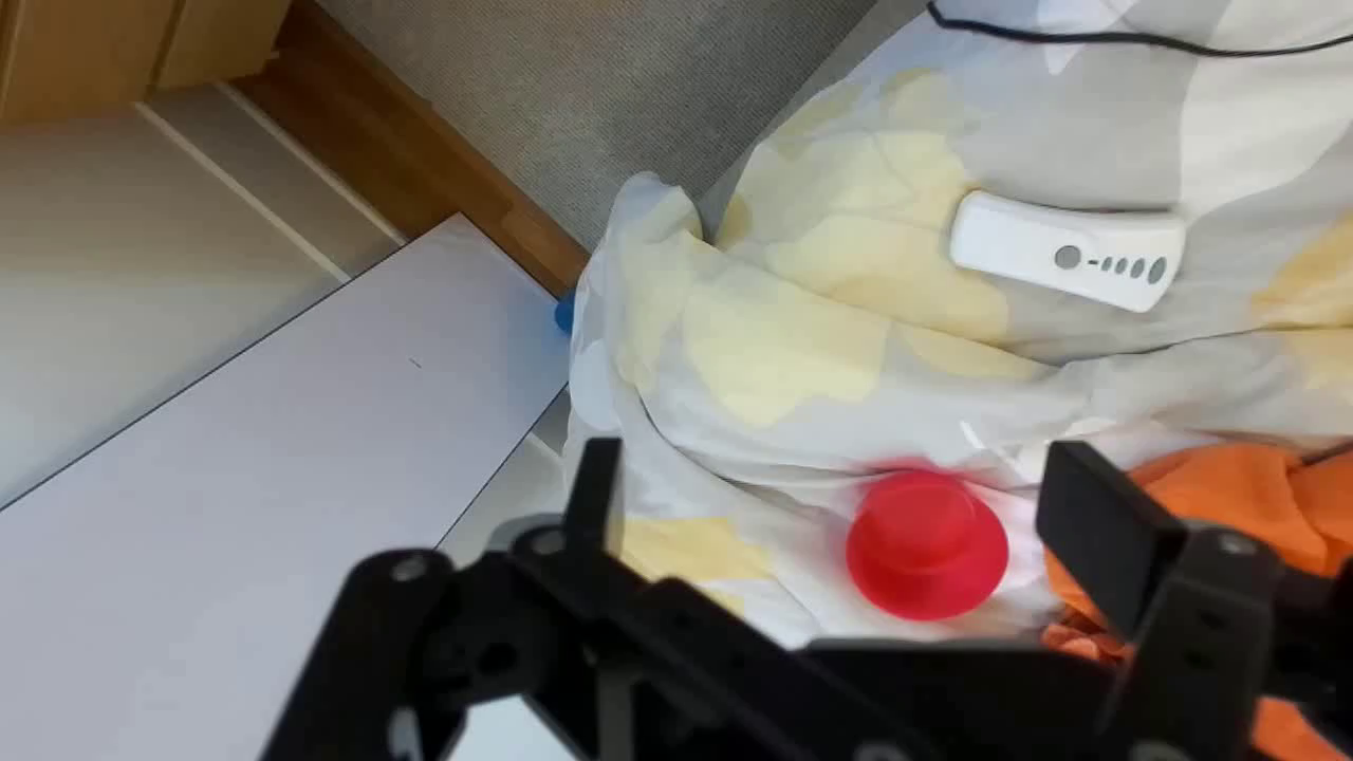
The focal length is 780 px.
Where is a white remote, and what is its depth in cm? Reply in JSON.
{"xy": [1096, 255], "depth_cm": 48.0}
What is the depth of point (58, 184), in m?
1.054
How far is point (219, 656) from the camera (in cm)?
78.6
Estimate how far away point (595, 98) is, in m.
1.279
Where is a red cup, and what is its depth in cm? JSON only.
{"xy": [927, 548], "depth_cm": 61.2}
